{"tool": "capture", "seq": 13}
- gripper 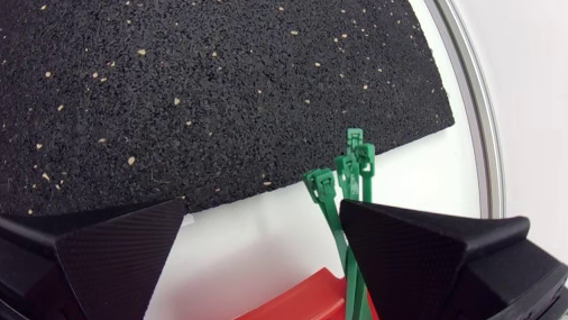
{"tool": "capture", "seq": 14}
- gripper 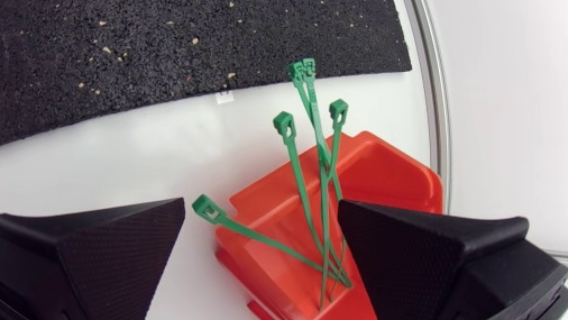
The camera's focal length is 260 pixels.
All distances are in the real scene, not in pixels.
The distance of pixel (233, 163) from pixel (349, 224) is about 128 mm.
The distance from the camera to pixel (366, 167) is 210 mm.
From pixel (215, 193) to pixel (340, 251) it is 166 mm.
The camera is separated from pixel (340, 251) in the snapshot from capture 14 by 279 mm.
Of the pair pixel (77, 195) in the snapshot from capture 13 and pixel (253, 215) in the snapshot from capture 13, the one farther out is pixel (253, 215) in the snapshot from capture 13.
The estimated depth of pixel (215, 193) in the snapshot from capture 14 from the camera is 197 mm.
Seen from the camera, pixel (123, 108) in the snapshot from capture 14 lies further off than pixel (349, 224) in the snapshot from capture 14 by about 42 mm.
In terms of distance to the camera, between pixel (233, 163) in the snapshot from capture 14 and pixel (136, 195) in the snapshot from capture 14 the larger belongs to pixel (233, 163) in the snapshot from capture 14.
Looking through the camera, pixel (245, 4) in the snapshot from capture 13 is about 170 mm away.
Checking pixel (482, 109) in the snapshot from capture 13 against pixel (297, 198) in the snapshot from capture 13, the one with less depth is pixel (297, 198) in the snapshot from capture 13.
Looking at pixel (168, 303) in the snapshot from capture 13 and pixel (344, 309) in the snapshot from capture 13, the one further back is pixel (168, 303) in the snapshot from capture 13.
